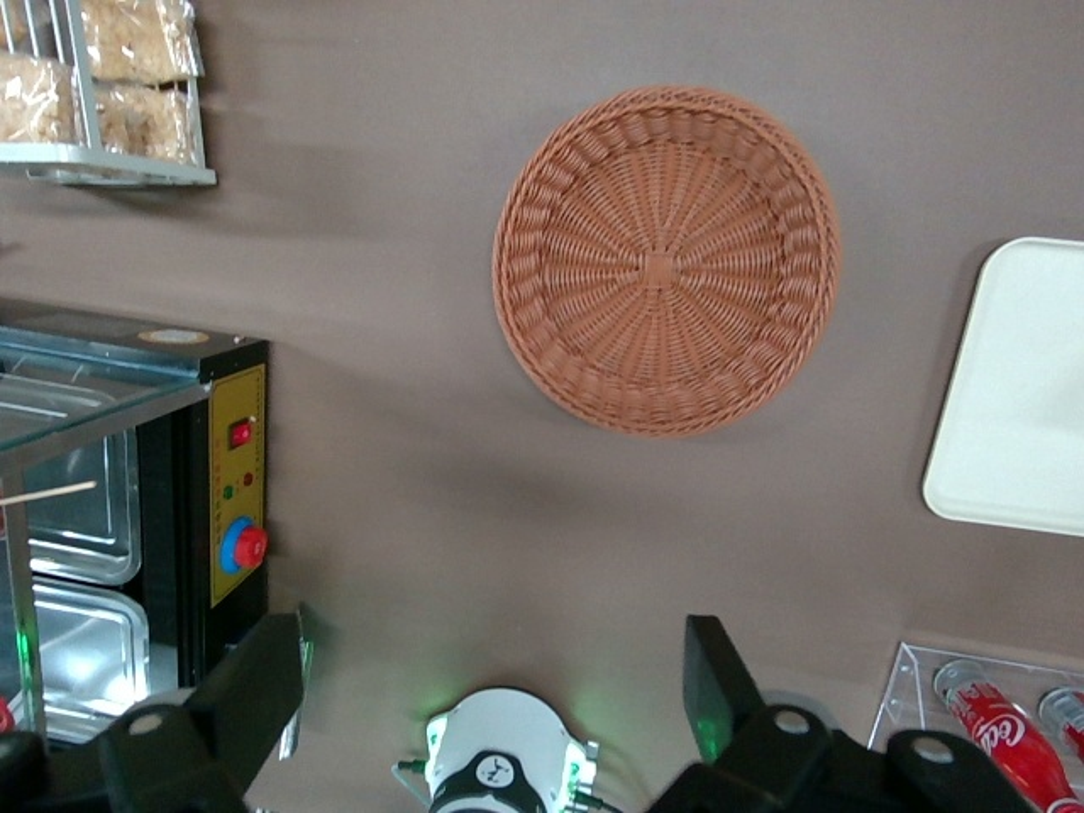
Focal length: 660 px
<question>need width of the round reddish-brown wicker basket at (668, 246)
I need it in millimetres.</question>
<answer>Around 287 millimetres</answer>
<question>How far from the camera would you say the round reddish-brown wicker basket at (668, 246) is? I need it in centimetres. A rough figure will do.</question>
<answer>Around 59 centimetres</answer>
